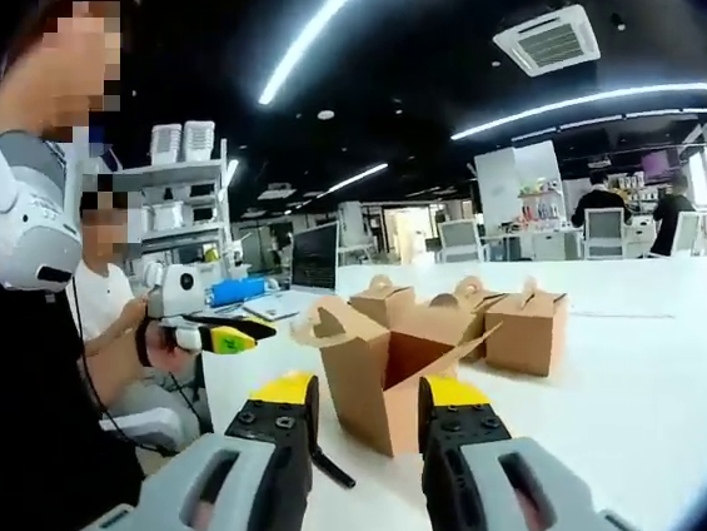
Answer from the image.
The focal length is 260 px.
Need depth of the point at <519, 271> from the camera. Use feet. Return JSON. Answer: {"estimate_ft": 2.7}
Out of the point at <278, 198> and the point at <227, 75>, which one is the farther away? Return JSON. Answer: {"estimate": "point at <278, 198>"}
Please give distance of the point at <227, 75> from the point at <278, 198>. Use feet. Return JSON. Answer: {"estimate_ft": 11.9}
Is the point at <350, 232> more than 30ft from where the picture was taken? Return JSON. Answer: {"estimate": false}
